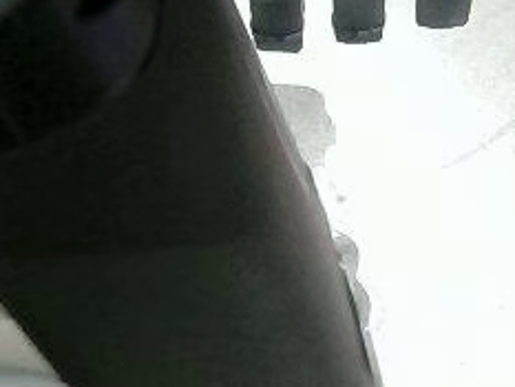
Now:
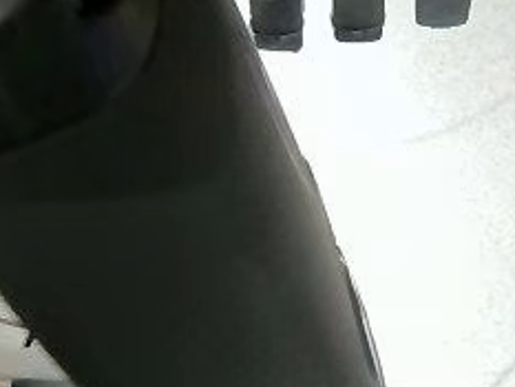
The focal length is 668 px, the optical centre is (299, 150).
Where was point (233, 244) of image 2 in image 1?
on the gripper
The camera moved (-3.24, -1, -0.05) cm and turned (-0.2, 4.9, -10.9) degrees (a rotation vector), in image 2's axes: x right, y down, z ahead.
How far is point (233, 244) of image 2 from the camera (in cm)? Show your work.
In image 1: it moves with the camera, so can't triangulate
Depth ≈ 6.7 cm
